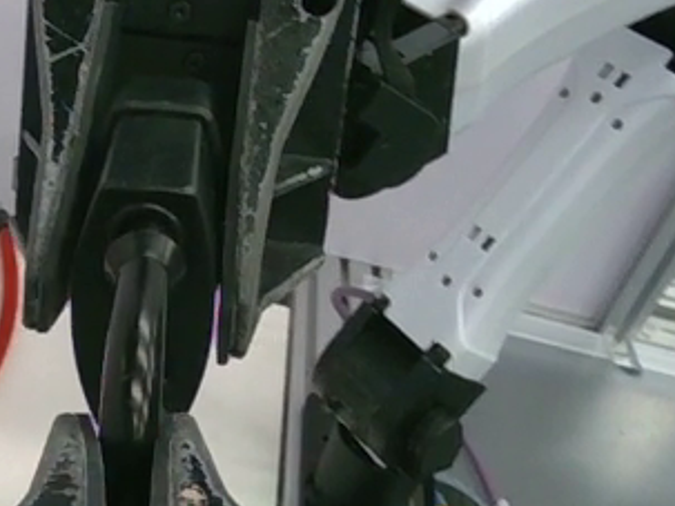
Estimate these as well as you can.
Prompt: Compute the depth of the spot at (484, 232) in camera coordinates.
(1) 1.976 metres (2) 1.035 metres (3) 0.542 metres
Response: 3

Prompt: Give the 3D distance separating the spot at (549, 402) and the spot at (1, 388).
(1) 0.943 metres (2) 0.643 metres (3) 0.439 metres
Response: 3

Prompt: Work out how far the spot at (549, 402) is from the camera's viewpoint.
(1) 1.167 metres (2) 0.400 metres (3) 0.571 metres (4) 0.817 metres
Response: 4

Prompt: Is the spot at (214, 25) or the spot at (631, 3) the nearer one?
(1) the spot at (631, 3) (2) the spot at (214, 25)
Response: 2

